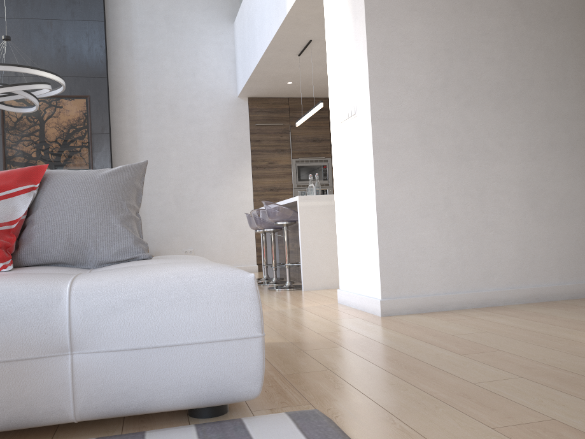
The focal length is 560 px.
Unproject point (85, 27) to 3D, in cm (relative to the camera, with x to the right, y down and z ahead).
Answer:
(-267, -247, 726)

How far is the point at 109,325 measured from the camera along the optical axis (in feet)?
4.74

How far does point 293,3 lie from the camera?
193 inches

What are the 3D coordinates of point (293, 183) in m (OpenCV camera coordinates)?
(0.01, -0.52, 8.17)

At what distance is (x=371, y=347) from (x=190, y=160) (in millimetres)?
5837

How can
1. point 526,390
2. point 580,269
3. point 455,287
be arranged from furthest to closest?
point 580,269, point 455,287, point 526,390

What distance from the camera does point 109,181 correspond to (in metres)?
2.20

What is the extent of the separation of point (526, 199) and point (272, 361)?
2152mm

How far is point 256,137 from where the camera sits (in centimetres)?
808

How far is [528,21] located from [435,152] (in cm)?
109

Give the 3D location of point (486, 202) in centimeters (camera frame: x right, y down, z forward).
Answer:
(120, -10, 351)

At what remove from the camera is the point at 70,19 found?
722 cm

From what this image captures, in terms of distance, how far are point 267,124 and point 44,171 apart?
6091 millimetres

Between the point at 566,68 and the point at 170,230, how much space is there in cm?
543

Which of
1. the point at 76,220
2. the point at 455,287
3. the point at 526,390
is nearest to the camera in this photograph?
the point at 526,390

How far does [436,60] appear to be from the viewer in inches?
136

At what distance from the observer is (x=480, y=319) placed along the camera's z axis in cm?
303

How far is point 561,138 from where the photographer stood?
12.0ft

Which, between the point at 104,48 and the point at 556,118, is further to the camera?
the point at 104,48

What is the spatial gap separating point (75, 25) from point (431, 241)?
5.88 metres

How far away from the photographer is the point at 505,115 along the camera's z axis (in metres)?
3.57

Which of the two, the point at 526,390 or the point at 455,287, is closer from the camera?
the point at 526,390
